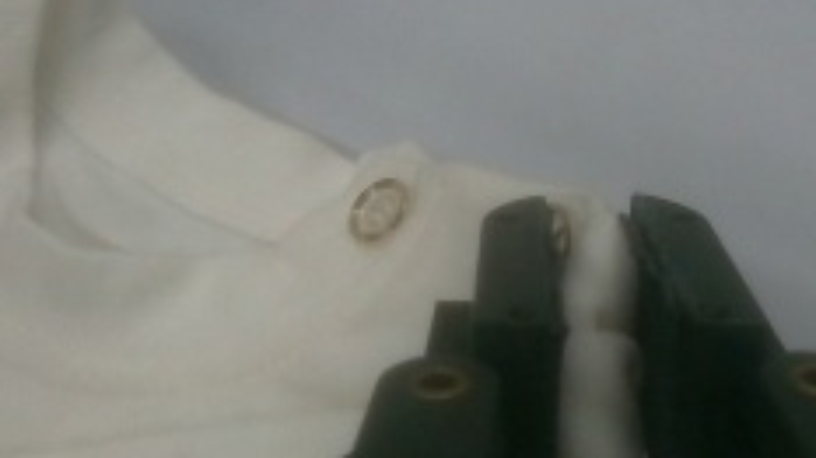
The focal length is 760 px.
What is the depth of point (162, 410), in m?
0.119
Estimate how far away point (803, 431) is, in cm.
6.2
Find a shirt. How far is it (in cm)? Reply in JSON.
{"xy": [127, 277], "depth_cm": 13.5}
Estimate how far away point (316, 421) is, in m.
0.113
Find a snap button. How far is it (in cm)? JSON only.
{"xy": [379, 211], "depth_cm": 13.2}
